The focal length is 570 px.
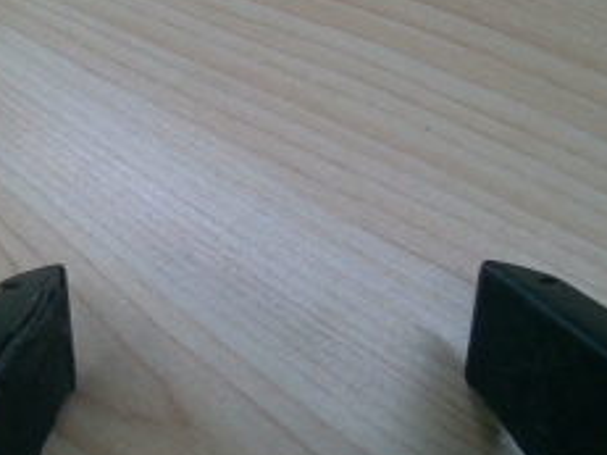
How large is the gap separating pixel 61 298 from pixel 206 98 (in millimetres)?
74

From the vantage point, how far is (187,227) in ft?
0.392

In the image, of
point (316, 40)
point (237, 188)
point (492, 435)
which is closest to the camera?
point (492, 435)

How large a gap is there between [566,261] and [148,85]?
10.2 centimetres

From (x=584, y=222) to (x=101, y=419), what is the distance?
0.108 m

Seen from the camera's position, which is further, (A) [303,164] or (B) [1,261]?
(A) [303,164]

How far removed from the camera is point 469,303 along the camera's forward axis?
0.119 metres

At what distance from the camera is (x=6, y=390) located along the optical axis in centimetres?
6.1

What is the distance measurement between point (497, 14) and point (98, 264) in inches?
5.02

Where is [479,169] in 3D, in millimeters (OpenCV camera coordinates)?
(39, -13, 137)

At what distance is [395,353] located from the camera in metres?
0.110

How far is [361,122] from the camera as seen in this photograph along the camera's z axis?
141 mm

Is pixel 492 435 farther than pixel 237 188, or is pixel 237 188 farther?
pixel 237 188

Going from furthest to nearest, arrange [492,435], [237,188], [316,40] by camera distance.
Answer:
[316,40], [237,188], [492,435]

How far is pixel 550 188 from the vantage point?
5.37 inches

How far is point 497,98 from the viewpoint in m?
0.150

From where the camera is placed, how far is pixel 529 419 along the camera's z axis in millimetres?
80

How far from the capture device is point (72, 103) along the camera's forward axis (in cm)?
13.4

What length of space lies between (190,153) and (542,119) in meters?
0.085

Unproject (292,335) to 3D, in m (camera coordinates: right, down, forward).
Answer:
(-0.002, 0.021, 0.110)

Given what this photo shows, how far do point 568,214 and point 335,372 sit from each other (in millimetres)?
65

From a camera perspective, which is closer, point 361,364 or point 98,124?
point 361,364

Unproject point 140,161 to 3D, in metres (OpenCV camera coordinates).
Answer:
(-0.037, -0.015, 0.127)
